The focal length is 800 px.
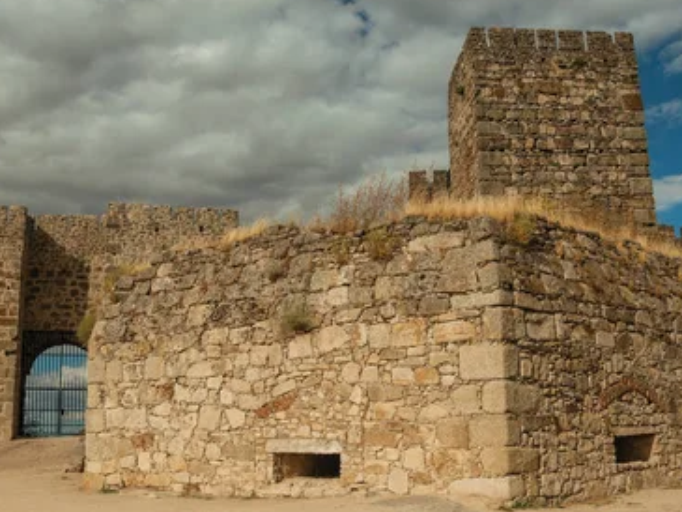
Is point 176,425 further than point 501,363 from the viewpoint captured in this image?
Yes

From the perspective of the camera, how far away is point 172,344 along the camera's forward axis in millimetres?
10569

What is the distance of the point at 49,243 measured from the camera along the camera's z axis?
2112cm

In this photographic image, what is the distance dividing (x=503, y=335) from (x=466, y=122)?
6831mm

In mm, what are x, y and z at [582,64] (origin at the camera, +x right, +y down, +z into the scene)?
(4144, -3294, 13687)

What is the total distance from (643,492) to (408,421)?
2927 mm

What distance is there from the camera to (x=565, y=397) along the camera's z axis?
8366 millimetres

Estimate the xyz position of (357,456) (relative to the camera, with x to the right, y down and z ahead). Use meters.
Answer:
(0.18, 2.15, 8.60)

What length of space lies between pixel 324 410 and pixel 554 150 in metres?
6.68

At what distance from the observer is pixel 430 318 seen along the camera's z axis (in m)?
8.35

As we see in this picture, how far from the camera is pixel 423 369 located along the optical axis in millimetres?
8291

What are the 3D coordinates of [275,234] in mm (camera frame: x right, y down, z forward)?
(-816, -269, 9982)

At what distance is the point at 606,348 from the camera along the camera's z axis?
9.01m

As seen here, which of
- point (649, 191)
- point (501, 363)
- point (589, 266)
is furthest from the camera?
point (649, 191)

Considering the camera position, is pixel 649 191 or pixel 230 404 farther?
pixel 649 191

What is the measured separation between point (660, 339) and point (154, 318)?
21.6ft

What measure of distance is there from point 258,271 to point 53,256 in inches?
509

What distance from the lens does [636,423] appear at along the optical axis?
9.29m

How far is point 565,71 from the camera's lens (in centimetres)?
1362

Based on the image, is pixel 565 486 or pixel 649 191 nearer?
pixel 565 486

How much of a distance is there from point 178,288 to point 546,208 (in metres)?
4.93

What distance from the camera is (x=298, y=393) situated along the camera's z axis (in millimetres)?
9176

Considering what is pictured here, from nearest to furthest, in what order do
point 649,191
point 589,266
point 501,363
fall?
point 501,363 → point 589,266 → point 649,191
